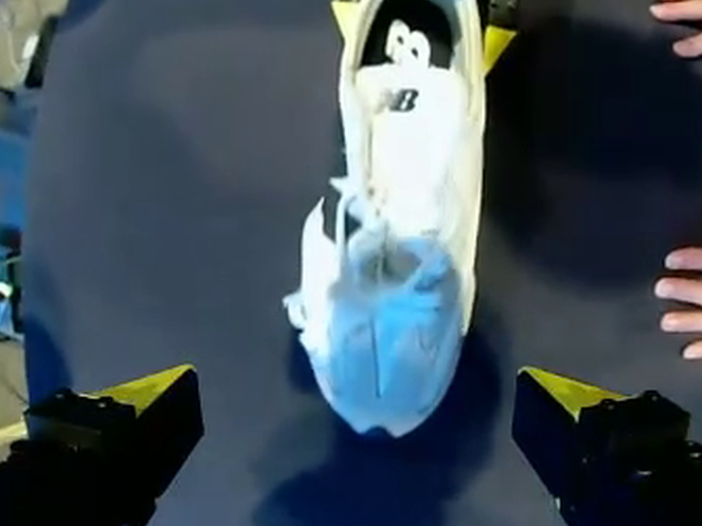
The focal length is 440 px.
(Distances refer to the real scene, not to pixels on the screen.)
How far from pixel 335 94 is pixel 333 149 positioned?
4.1cm

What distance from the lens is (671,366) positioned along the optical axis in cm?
27.2

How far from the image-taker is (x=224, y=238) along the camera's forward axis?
312 millimetres

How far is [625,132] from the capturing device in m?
0.27

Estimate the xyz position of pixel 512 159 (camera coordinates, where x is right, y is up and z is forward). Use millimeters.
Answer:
(113, 70, 285)

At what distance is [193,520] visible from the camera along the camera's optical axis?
32.5cm

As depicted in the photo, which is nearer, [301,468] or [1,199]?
[301,468]

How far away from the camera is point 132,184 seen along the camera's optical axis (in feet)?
1.05

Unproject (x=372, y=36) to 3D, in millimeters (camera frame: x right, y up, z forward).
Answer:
(14, 142, 250)

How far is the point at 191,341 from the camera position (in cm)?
31.8

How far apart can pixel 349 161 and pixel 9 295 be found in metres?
1.03

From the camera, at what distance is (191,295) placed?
0.32 metres

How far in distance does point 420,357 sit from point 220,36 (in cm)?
28.4

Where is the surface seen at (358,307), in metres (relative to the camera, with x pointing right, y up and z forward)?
(0.004, -0.022, 0.217)

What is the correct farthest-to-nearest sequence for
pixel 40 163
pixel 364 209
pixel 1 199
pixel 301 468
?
pixel 1 199
pixel 40 163
pixel 301 468
pixel 364 209

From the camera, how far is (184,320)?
318mm

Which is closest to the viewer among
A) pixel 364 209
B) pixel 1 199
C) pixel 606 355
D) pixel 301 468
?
pixel 364 209

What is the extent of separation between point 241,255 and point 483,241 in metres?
0.17

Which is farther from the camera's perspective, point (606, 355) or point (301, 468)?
point (301, 468)

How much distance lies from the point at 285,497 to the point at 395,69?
0.31m

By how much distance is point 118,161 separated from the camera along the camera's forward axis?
32.3 cm

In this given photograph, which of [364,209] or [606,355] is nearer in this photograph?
[364,209]

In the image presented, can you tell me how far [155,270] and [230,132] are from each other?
122 mm
